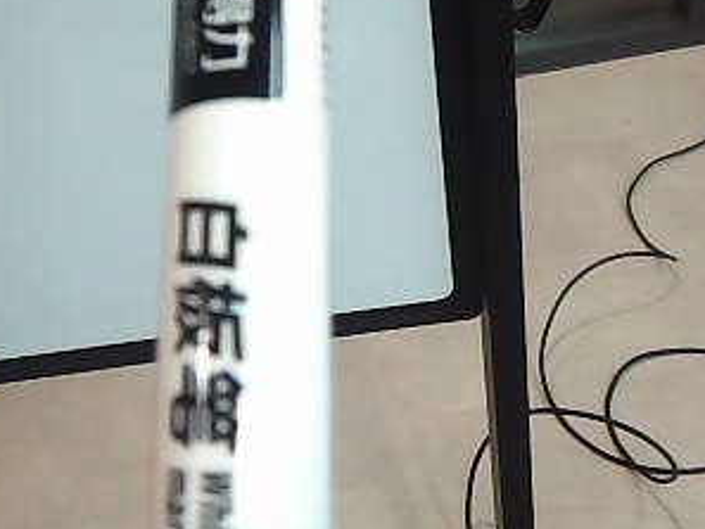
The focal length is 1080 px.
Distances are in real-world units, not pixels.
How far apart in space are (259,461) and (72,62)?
17.76 inches

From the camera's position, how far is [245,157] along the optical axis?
0.295 feet

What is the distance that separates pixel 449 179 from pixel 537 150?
1.478 meters

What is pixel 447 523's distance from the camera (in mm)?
1336

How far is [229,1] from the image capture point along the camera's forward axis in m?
0.094

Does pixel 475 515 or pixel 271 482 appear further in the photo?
pixel 475 515

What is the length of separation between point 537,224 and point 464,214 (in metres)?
1.265

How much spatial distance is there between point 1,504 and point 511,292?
1081 mm

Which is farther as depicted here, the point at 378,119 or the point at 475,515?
the point at 475,515

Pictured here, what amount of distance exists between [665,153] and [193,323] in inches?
76.21

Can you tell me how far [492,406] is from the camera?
0.653 meters

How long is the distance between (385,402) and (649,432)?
1.168 feet

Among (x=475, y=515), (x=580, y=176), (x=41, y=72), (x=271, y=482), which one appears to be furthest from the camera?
(x=580, y=176)

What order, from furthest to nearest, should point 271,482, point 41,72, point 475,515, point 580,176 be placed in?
point 580,176 > point 475,515 > point 41,72 > point 271,482

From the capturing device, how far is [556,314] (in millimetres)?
1617

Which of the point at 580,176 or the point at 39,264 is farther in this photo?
the point at 580,176

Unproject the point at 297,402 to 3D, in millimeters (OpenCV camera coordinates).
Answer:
(-4, 11, 88)

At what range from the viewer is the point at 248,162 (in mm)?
90

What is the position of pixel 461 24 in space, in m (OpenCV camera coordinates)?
(0.051, -0.112, 0.498)

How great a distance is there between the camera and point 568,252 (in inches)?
68.18

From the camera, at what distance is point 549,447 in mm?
1408

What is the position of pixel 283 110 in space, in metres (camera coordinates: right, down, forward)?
(-0.006, -0.013, 0.092)

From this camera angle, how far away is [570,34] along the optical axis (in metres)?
2.259
